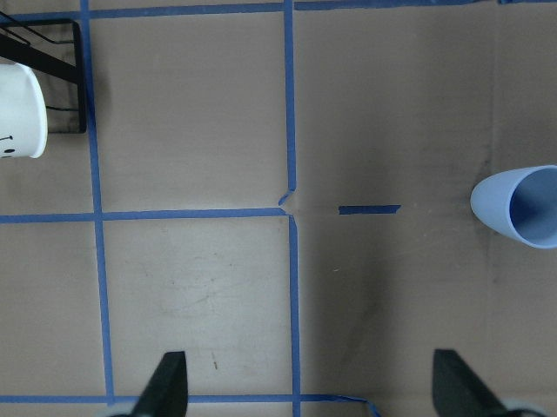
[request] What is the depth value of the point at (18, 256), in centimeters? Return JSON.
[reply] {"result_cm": 50.6}
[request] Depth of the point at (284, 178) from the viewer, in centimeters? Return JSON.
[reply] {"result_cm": 48.7}
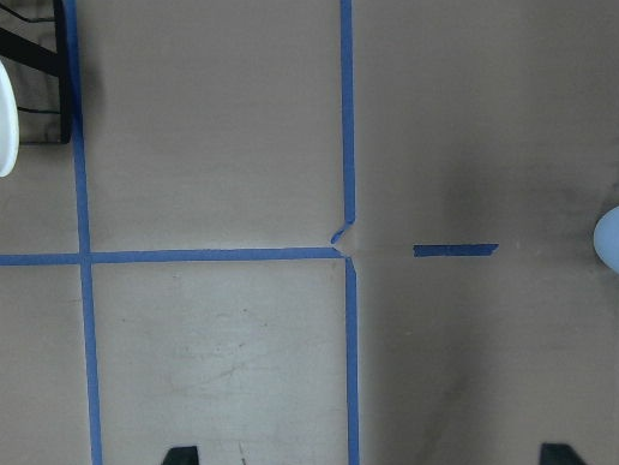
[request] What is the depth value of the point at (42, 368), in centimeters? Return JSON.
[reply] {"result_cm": 52.2}
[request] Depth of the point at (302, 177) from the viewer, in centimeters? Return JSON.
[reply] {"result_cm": 49.4}
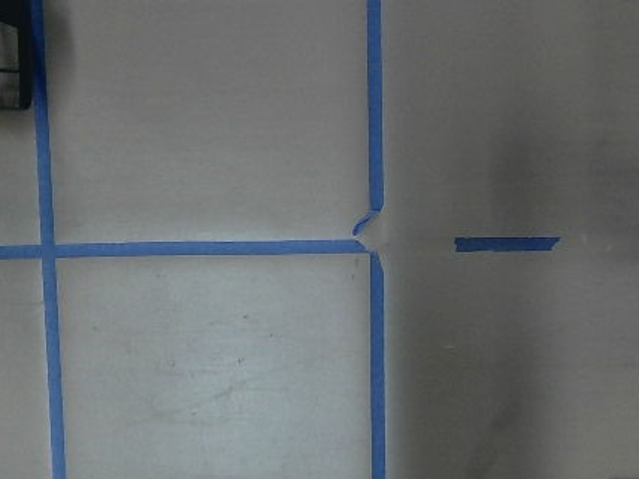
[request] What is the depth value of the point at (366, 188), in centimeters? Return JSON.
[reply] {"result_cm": 49.4}
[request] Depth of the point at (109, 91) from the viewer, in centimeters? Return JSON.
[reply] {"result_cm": 50.2}
